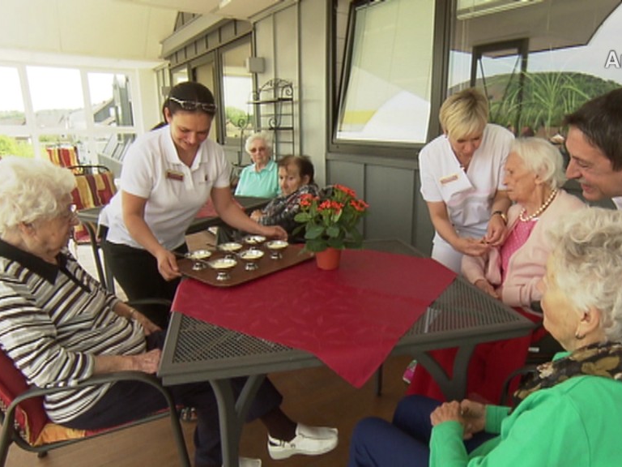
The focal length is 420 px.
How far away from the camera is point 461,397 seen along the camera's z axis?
1.36 m

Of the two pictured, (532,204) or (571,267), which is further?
(532,204)

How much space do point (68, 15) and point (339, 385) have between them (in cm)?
850

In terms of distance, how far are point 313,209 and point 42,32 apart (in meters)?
8.65

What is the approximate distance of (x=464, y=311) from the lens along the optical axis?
130 cm

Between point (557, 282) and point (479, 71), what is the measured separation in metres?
2.44

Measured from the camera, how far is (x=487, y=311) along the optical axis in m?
1.30

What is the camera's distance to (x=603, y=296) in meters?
0.74

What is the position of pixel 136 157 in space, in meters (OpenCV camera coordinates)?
(-0.74, -0.32, 1.85)

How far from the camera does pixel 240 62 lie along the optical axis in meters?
6.25

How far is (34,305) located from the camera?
1.29 meters

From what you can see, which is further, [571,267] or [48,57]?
[48,57]

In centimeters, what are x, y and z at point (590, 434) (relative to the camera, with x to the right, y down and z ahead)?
(45, 32, 64)

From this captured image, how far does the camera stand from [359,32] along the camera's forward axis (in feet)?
12.7

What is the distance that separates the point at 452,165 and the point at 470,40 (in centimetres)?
136

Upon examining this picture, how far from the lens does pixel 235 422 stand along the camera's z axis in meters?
1.23

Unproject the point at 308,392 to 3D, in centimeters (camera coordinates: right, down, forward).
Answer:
(-1, 85, 223)

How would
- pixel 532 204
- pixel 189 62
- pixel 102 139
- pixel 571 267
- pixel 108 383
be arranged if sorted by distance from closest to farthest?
pixel 571 267, pixel 108 383, pixel 532 204, pixel 189 62, pixel 102 139

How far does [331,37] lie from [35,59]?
7.86 m

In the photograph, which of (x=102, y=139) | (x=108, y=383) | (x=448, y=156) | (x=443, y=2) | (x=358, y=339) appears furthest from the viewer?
(x=102, y=139)

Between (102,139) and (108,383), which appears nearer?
(108,383)

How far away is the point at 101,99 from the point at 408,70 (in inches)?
354

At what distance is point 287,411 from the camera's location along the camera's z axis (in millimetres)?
2093
